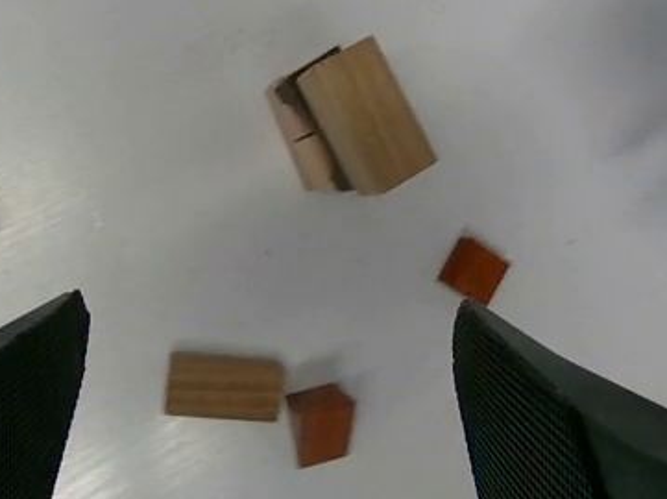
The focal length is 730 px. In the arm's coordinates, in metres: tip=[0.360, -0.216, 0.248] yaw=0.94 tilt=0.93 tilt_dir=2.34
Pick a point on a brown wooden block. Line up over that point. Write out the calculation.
Brown wooden block: pixel (472, 272)
Spot straight below the gripper: (187, 269)
Gap right in the image ~ 0.157 m
Gap up in the image ~ -0.002 m
Image right, in the arm's axes = (cos(yaw), sin(yaw)) = (cos(0.94), sin(0.94)) = (0.590, 0.808)
Image up, in the arm's axes = (-sin(yaw), cos(yaw)) = (-0.808, 0.590)
Move = gap right * image right + gap up * image up = 0.157 * (0.590, 0.808) + (-0.002) * (-0.808, 0.590) = (0.094, 0.126) m
New position = tip + move = (0.360, -0.216) + (0.094, 0.126) = (0.454, -0.090) m
Length of the move = sqrt(0.094**2 + 0.126**2) = 0.157 m
Lined up before moving (within 0.02 m)? 0.157 >= 0.02, so no
